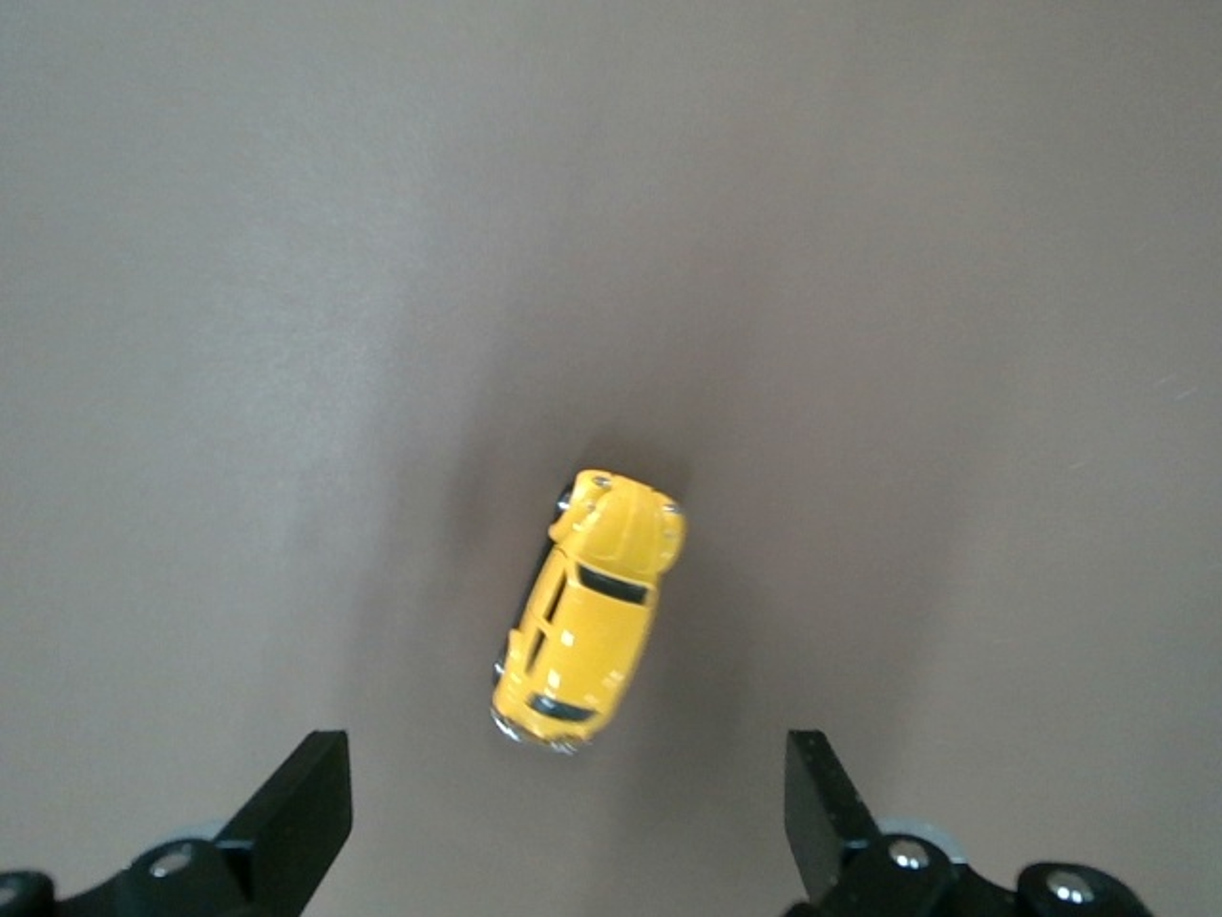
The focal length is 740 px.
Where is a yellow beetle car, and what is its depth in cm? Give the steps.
Location: (562, 673)
Opposite edges: (537, 742), (635, 483)
Apparent size = √((635 − 537)² + (742 − 483)²) = 277 px
Physical size ≈ 10.7 cm
Depth = focal length × physical size / apparent size = 740 × 10.7 / 277 = 28.6 cm
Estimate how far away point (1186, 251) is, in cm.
35.3
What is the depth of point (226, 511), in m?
0.26
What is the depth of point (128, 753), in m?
0.26
